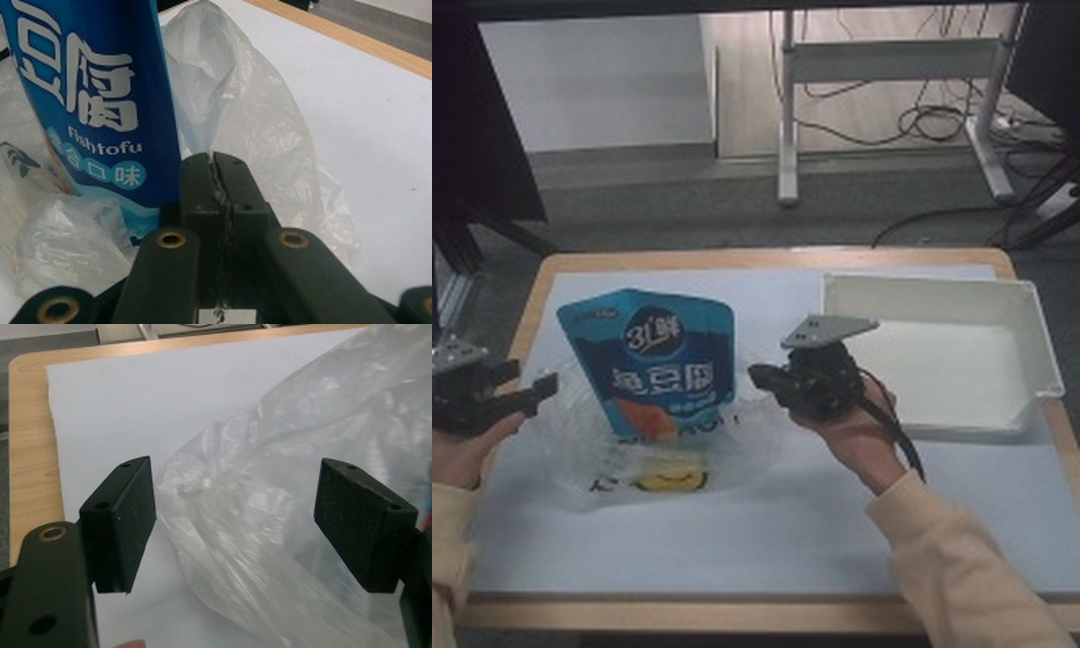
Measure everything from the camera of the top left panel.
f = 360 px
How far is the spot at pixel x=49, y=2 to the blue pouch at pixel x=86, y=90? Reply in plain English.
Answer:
Just about 1.4 inches.
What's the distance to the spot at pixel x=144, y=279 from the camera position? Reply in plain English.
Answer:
It's roughly 2.3 inches from the lens.
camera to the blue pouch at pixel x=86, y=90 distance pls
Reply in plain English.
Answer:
About 5.1 inches from the camera.
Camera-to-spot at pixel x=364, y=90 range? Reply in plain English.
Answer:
That's 13.8 inches.
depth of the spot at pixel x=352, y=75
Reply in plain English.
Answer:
The depth is 14.4 inches.
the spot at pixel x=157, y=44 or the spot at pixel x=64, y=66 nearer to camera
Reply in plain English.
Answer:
the spot at pixel x=157, y=44
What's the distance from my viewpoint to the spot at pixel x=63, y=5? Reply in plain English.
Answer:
About 4.7 inches from the camera.
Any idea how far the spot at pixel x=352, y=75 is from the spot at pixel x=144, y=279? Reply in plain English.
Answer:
Around 14.1 inches, point to point.
